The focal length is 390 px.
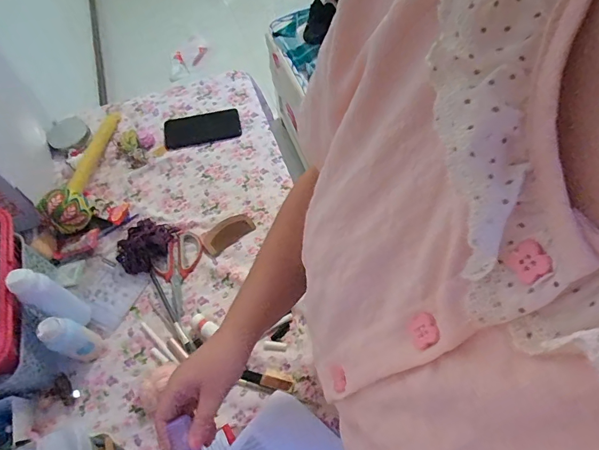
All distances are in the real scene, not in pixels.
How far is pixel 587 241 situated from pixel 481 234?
0.04m

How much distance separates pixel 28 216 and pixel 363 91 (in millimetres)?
708

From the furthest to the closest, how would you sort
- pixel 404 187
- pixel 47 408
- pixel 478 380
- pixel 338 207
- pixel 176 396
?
pixel 47 408 → pixel 176 396 → pixel 338 207 → pixel 404 187 → pixel 478 380

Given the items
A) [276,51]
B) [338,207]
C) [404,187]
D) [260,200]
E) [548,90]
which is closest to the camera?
[548,90]

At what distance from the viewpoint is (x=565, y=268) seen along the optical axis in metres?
0.15

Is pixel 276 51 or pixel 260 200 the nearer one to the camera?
pixel 260 200

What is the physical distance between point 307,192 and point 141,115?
583mm

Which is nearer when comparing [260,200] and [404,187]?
[404,187]

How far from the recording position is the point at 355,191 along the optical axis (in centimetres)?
23.1

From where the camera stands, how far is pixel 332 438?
51.8 centimetres

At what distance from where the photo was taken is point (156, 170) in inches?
29.97

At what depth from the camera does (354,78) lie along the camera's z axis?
0.24 metres

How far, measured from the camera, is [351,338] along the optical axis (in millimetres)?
234

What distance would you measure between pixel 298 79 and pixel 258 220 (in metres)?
0.69

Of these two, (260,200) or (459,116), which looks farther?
(260,200)

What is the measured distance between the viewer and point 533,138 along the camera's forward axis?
15.5 cm

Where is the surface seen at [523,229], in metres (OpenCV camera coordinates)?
(0.092, 0.002, 0.160)

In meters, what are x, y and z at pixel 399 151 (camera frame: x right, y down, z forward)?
(0.053, -0.039, 0.208)

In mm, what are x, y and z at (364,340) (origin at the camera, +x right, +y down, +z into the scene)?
(38, 66, 224)

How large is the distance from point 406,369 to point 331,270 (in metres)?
0.07

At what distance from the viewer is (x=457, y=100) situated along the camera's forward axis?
6.36 inches

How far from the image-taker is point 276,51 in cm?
126.8

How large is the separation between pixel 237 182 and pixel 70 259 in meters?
0.32
